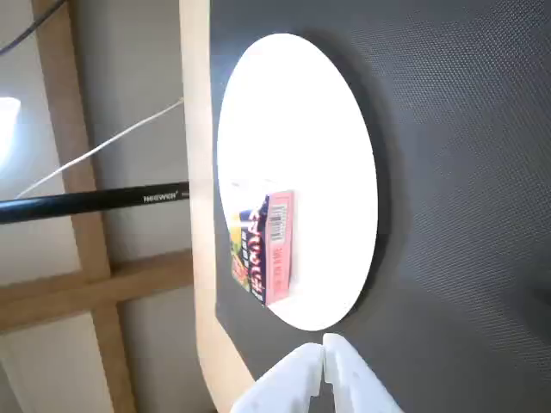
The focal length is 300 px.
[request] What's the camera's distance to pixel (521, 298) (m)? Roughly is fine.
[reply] 0.10 meters, roughly.
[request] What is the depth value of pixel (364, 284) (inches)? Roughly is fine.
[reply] 6 inches or so.
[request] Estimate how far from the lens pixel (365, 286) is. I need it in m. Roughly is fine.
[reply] I'd estimate 0.16 meters.
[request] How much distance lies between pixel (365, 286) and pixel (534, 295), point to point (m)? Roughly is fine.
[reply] About 0.07 meters.
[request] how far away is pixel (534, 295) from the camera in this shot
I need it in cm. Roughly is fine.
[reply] About 10 centimeters from the camera.
